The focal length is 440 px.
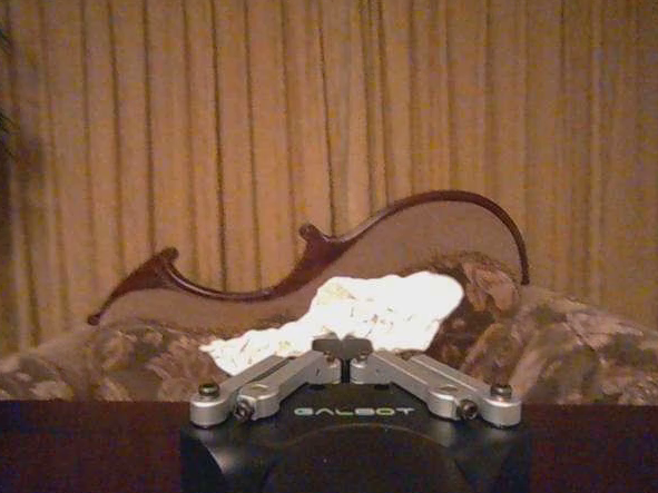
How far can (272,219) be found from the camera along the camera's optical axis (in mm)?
2212

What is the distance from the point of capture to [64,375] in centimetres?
133.3

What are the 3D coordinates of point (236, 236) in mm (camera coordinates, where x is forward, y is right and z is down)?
(2225, -474, -51)

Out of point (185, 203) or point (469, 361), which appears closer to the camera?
point (469, 361)

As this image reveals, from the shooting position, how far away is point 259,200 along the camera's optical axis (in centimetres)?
220.2

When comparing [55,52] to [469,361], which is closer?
[469,361]

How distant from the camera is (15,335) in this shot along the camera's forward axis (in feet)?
7.521

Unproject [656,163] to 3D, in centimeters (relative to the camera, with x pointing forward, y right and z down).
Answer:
(210.3, 156.4, -40.0)

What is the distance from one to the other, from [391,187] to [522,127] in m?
0.694

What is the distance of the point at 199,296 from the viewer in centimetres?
169.7

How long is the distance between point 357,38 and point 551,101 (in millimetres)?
982

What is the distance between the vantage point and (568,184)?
6.997 ft

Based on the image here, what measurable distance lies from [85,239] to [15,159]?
21.75 inches

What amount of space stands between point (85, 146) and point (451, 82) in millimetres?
1882

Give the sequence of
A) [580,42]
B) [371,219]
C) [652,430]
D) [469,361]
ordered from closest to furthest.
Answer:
[652,430], [469,361], [371,219], [580,42]

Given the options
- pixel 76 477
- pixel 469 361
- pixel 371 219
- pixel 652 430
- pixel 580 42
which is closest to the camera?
pixel 76 477

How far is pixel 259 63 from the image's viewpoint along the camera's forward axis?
2.136 m

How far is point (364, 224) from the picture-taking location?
5.489 ft

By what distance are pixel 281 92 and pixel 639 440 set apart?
203.6 cm

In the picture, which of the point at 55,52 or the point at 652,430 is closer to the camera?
the point at 652,430

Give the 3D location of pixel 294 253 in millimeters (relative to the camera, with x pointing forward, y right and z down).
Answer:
(2214, -176, 34)

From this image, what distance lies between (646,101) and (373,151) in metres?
1.305

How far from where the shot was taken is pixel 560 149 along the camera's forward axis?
6.952 feet
